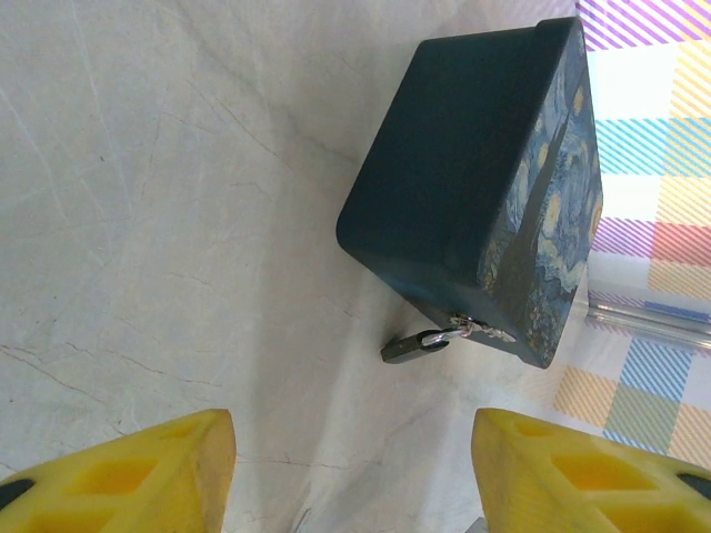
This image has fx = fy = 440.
What's the depth of the tin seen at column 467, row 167 in this frame, in millimetres? Answer in a sentence. The z-distance from the camera to the tin is 178 millimeters.
Lining up with the tin — what's the left/right and up/down move for the gripper, in millimetres? Answer in a sentence. The lateral and vertical move bringing the gripper in line with the tin is 48 millimeters right and 31 millimeters up.
What is the depth value of the padlock, in millimetres? Answer in a sentence. The padlock has a depth from the camera of 243 millimeters.
Do we move right or left to line up with the padlock? Answer in a sentence. The padlock lies to the gripper's right.
